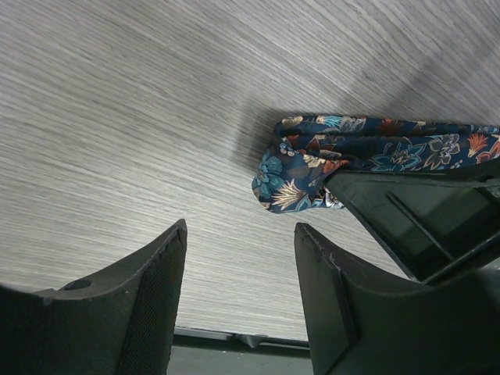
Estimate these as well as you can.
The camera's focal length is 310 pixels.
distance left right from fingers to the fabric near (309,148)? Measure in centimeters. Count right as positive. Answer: +4.1
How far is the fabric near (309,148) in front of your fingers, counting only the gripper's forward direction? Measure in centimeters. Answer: 6.4
